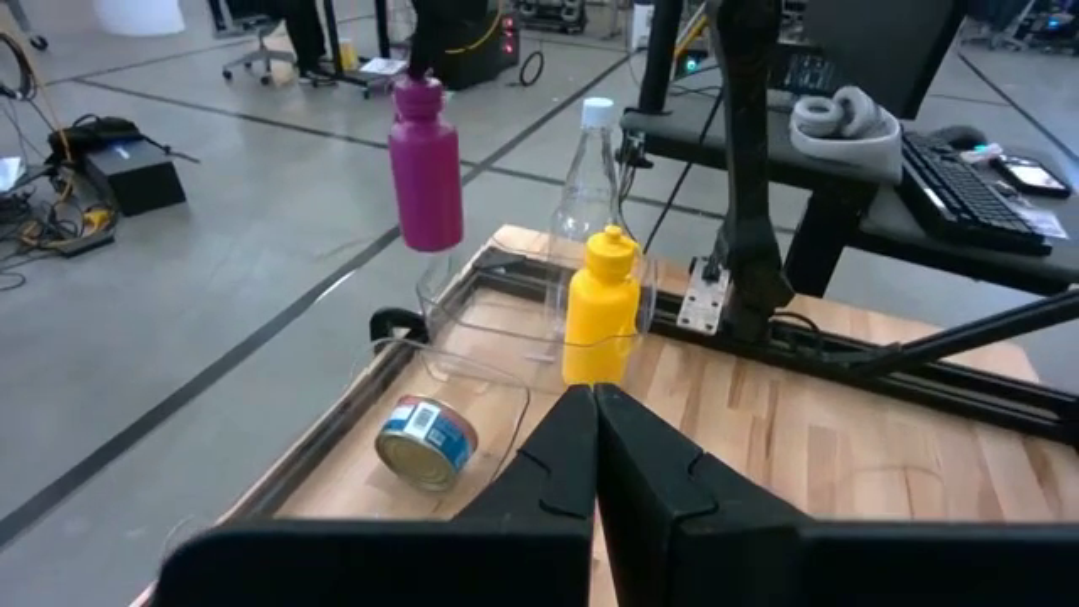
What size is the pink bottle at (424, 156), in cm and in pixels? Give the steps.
Real size ≈ 17.5 cm
Endpoints: (419, 80), (431, 252)
Apparent size = √((431 − 419)² + (252 − 80)²) = 172 px
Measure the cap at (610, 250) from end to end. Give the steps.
Real size ≈ 4.8 cm
Endpoints: (606, 276), (615, 226)
Apparent size = √((615 − 606)² + (276 − 226)²) = 51 px
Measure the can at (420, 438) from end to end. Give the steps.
Real size ≈ 7.7 cm
Endpoints: (388, 419), (465, 466)
Apparent size = √((465 − 388)² + (466 − 419)²) = 90 px
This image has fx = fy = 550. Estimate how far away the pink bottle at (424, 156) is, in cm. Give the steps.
Distance = focal length × real size / apparent size = 550 × 17.5 / 172 = 56.0 cm
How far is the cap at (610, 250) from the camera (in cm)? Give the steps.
Distance = focal length × real size / apparent size = 550 × 4.8 / 51 = 51.8 cm
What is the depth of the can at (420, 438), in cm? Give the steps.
Distance = focal length × real size / apparent size = 550 × 7.7 / 90 = 47.1 cm
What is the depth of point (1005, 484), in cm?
54.2
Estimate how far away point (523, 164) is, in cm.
333.1
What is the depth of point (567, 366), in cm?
60.8
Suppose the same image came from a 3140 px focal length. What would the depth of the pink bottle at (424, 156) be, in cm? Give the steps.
Distance = focal length × real size / apparent size = 3140 × 17.5 / 172 = 319.5 cm
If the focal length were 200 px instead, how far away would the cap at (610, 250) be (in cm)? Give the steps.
Distance = focal length × real size / apparent size = 200 × 4.8 / 51 = 18.8 cm
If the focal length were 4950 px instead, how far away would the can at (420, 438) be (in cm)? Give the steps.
Distance = focal length × real size / apparent size = 4950 × 7.7 / 90 = 423.5 cm
